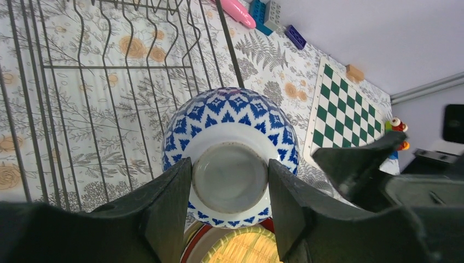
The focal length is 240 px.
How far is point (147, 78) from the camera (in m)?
0.38
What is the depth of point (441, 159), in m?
0.23
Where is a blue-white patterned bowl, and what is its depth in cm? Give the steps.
Pixel: (229, 116)
Edges: (196, 96), (268, 216)
Span in pixels = √((268 − 196)² + (216 − 96)²) = 140 px
Actual span ≈ 9.8 cm
Distance from the camera = focal length × actual span ÷ span in pixels = 240 × 9.8 ÷ 140 = 16.8 cm
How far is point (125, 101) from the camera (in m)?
0.35
